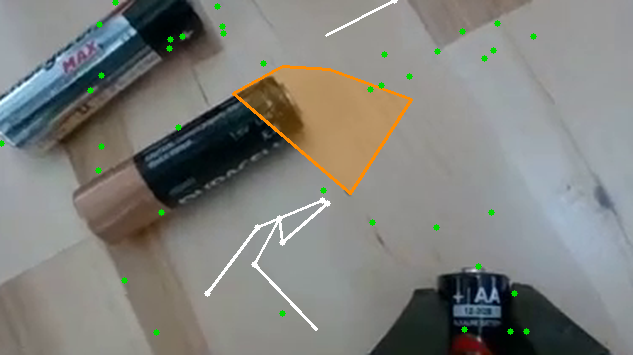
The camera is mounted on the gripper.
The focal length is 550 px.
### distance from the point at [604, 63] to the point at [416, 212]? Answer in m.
0.056

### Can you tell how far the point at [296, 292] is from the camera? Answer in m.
0.117

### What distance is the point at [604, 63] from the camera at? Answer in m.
0.119

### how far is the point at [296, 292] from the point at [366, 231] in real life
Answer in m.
0.020

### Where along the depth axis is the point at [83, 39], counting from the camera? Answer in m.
0.131

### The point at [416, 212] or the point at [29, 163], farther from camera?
point at [29, 163]

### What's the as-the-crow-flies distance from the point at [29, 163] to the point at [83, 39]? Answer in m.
0.032

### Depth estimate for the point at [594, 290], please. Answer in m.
0.105

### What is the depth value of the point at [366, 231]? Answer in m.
0.118

